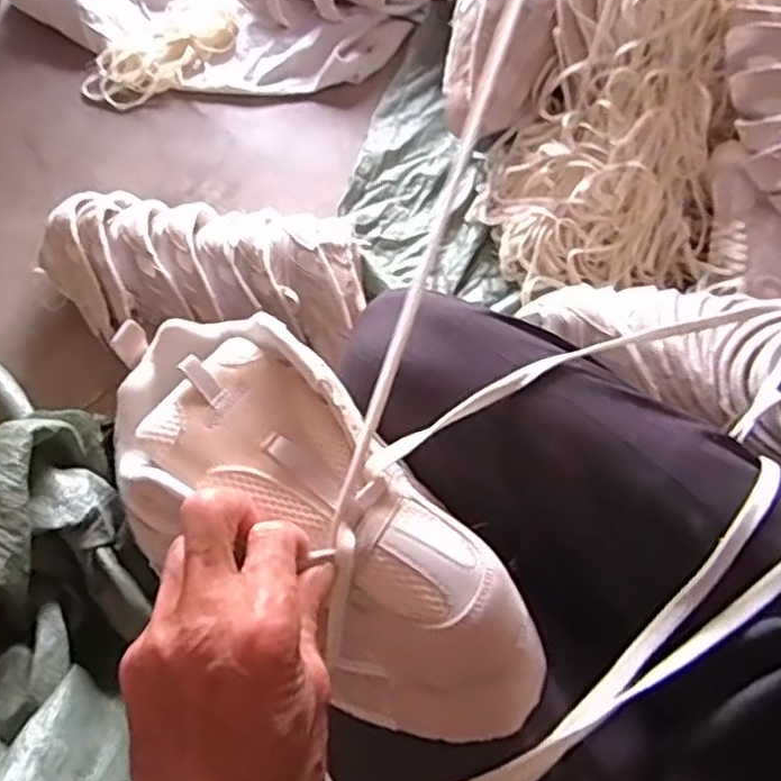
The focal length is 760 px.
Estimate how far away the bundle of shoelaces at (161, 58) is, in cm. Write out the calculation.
Edge pixels: (85, 98), (238, 13)
Actual size ~ 29.1 cm
Apparent size = sqrt((238 - 85)**2 + (98 - 13)**2) = 175 px
Depth = focal length * actual size / apparent size = 760 * 29.1 / 175 = 126.4 cm
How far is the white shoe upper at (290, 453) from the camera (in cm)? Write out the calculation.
Edge pixels: (154, 334), (510, 734)
Actual size ~ 26.5 cm
Apparent size = sqrt((510 - 154)**2 + (734 - 334)**2) = 535 px
Depth = focal length * actual size / apparent size = 760 * 26.5 / 535 = 37.6 cm
